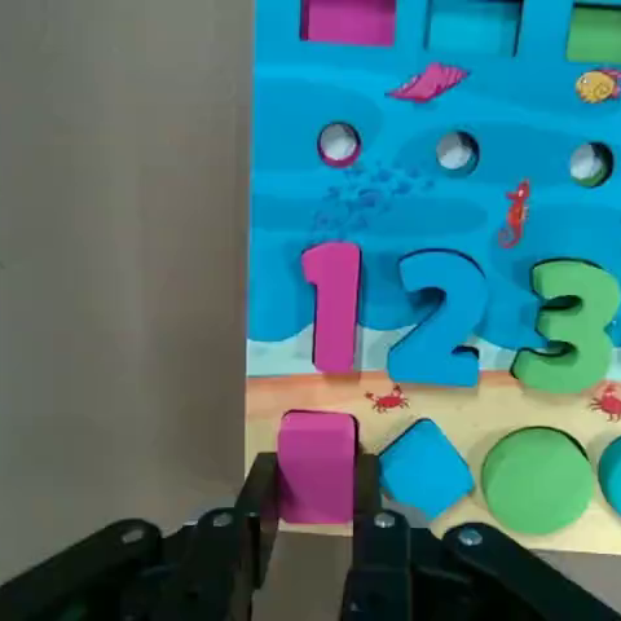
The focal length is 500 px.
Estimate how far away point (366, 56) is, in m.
0.13
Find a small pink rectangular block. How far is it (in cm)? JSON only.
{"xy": [315, 440], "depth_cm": 14.2}
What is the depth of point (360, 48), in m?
0.13
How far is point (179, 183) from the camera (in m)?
0.14
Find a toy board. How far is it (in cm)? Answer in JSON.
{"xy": [502, 264], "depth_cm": 13.9}
